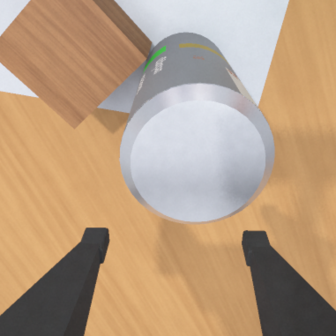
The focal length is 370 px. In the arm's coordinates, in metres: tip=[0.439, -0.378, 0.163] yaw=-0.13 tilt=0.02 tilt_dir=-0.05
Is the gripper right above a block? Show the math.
Block: at (72, 44)
Where the gripper would land: (174, 136)
Offset right in the image ~ -0.050 m
Offset up in the image ~ 0.069 m
Image right, in the arm's axes = (cos(yaw), sin(yaw)) = (cos(-0.13), sin(-0.13)) = (0.992, -0.130)
Image up, in the arm's axes = (-sin(yaw), cos(yaw)) = (0.130, 0.992)
Move = offset right * image right + offset up * image up = -0.050 * (0.992, -0.130) + 0.069 * (0.130, 0.992) = (-0.041, 0.075) m
Goal = tip + move = (0.439, -0.378) + (-0.041, 0.075) = (0.398, -0.303) m
Distance to move = sqrt((-0.041)**2 + 0.075**2) = 0.085 m
Lined up (within 0.02 m)? 0.085 >= 0.02, so no
